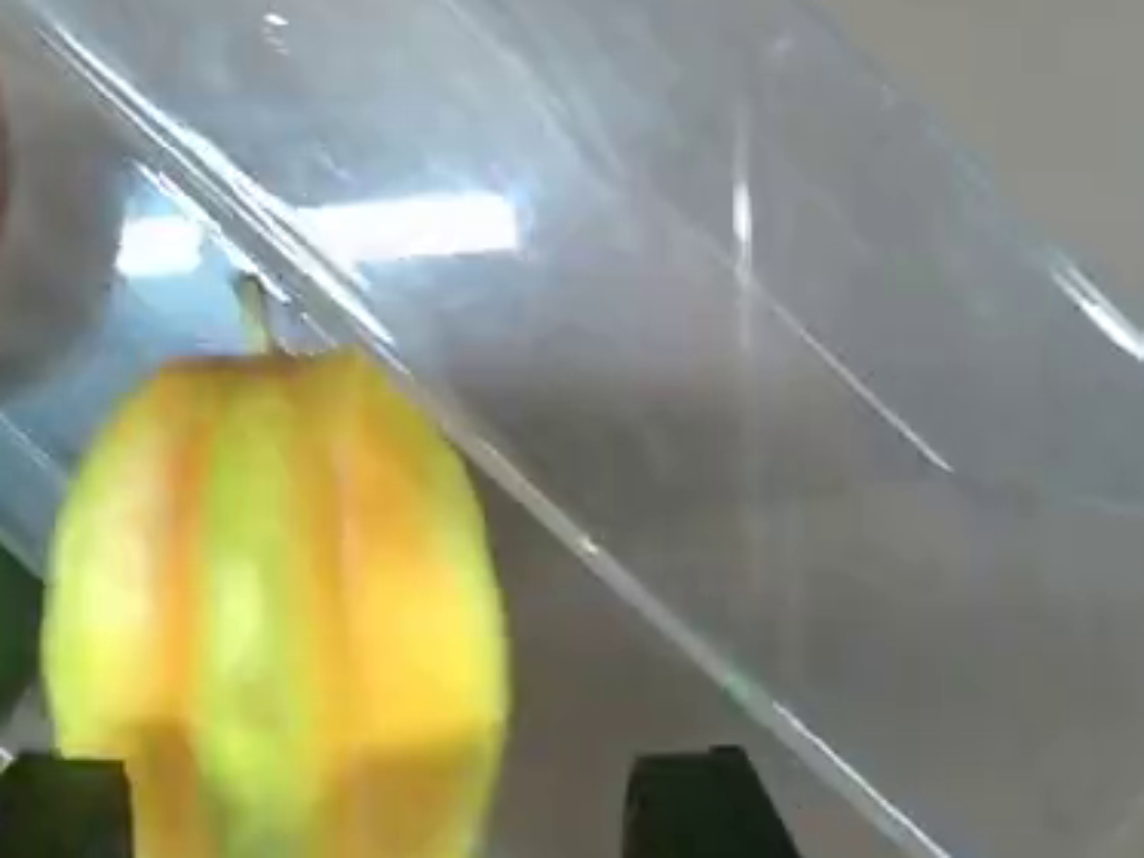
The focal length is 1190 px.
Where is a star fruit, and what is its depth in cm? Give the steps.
Position in the image: (277, 660)
Endpoints: (54, 713), (505, 620)
Size in pixels = √((505 - 54)² + (713 - 620)²) = 460 px
Actual size ≈ 7.1 cm
Distance from the camera = focal length · actual size / size in pixels = 1190 · 7.1 / 460 = 18.4 cm
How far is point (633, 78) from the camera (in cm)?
30.5
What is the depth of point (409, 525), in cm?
17.7
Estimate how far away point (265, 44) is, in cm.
30.5
